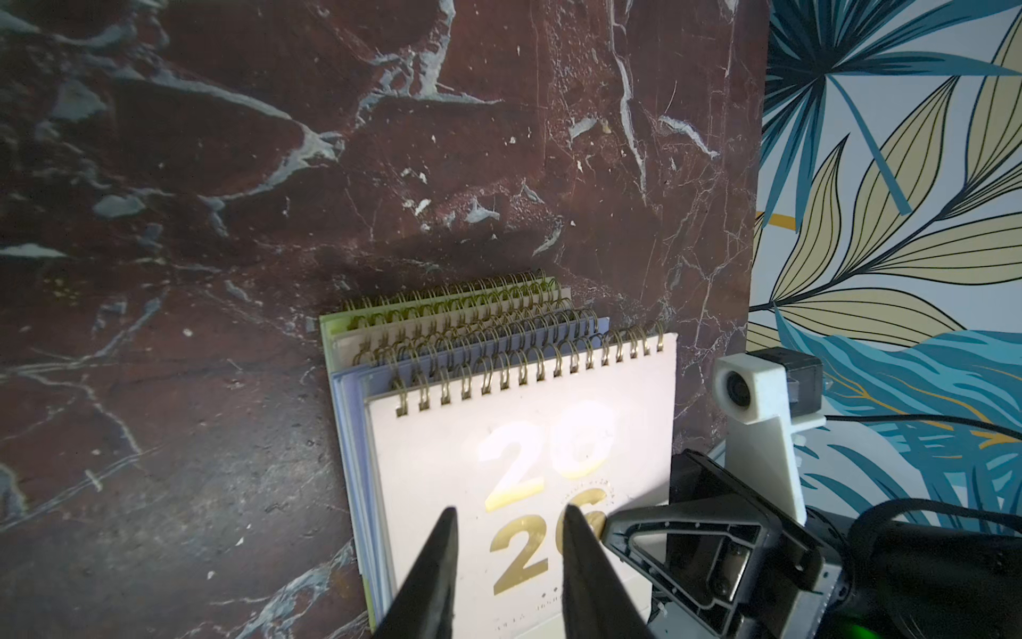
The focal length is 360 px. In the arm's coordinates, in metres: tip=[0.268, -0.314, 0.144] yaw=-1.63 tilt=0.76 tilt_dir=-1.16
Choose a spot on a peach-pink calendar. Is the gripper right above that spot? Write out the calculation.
Peach-pink calendar: pixel (520, 443)
Spot straight below the gripper: (413, 439)
Offset right in the image ≈ 0.048 m
Offset up in the image ≈ -0.014 m
Image right, in the arm's axes = (cos(yaw), sin(yaw)) = (cos(-1.63), sin(-1.63)) = (-0.059, -0.998)
Image up, in the arm's axes = (-sin(yaw), cos(yaw)) = (0.998, -0.059)
Move = offset right · image right + offset up · image up = 0.048 · (-0.059, -0.998) + (-0.014) · (0.998, -0.059) = (-0.017, -0.047) m
New position = tip + move = (0.268, -0.314) + (-0.017, -0.047) = (0.251, -0.361) m
Distance to move = √((-0.017)² + (-0.047)²) = 0.050 m
Lined up (within 0.02 m)? 0.050 ≥ 0.02, so no
